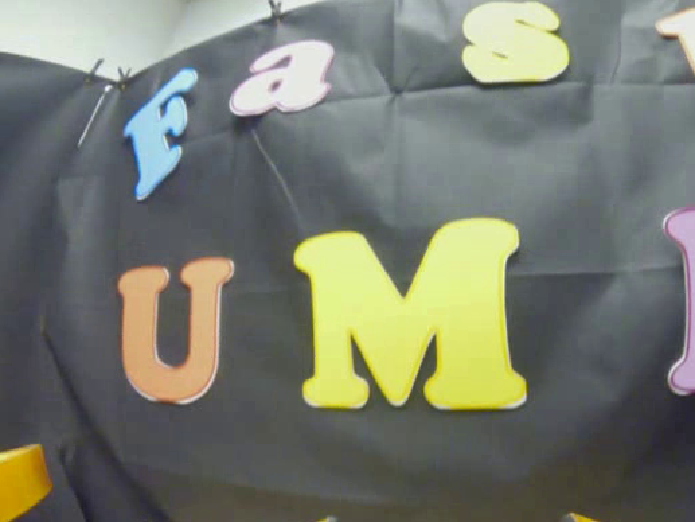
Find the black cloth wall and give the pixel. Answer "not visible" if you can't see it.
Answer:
(530, 447)
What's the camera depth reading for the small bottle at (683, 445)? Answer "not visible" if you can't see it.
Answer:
not visible
